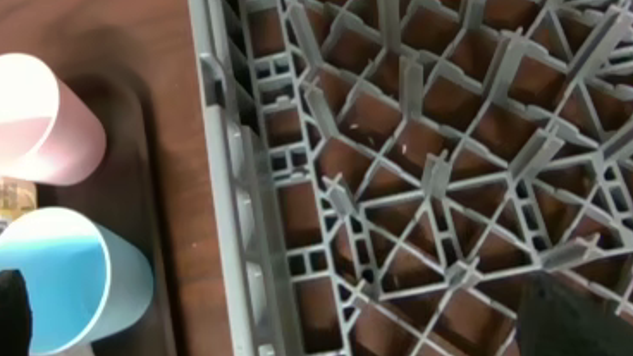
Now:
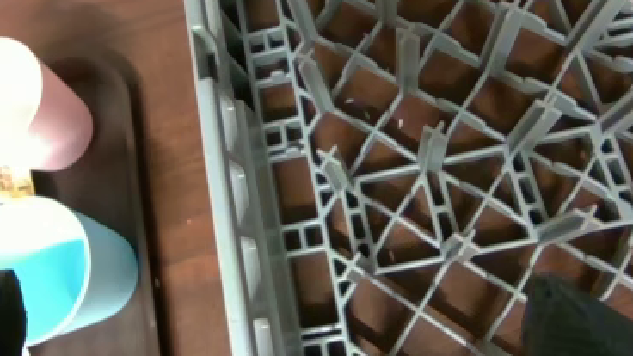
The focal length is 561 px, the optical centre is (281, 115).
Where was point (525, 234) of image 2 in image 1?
[529, 261]
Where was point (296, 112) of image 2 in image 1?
[301, 137]
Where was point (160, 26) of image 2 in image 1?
[171, 49]
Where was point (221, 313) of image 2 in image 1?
[226, 338]
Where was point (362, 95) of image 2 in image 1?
[366, 121]
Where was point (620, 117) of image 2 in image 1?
[622, 145]
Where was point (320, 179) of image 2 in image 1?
[325, 204]
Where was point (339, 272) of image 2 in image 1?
[344, 298]
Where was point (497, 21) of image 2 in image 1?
[500, 49]
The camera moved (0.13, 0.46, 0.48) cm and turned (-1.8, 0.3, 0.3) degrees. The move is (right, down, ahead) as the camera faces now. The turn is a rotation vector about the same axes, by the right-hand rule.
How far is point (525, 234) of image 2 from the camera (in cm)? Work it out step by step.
Same point in image 1: (529, 261)
Lens distortion: small
Without the rotation = (529, 261) rotated by (1.8, -0.3, -0.3) degrees = (524, 241)
Parallax in y = 241 - 234 = 7 px, too small to triangulate
Depth by eye ≈ 31.4 cm
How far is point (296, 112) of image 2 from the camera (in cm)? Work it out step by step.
Same point in image 1: (301, 137)
Lens distortion: small
Without the rotation = (301, 137) rotated by (1.8, -0.3, -0.3) degrees = (298, 119)
Parallax in y = 119 - 112 = 7 px, too small to triangulate
Depth by eye ≈ 36.7 cm
